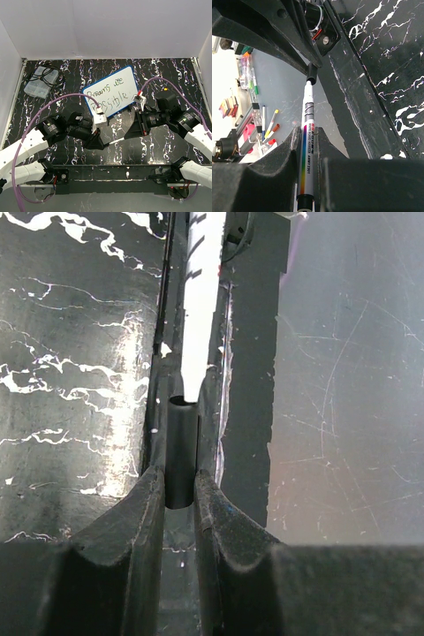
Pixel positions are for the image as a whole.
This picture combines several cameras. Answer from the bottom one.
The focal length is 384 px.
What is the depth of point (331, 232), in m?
0.428
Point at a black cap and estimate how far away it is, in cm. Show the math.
Location: (181, 446)
Opposite edges: (166, 451), (197, 453)
Size in the image = √((197 - 166)² + (453 - 451)²) = 31 px
Physical size ≈ 1.1 cm
Depth = focal length · physical size / size in the image = 384 · 1.1 / 31 = 13.6 cm
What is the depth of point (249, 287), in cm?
37.7
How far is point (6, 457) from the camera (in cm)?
28.0
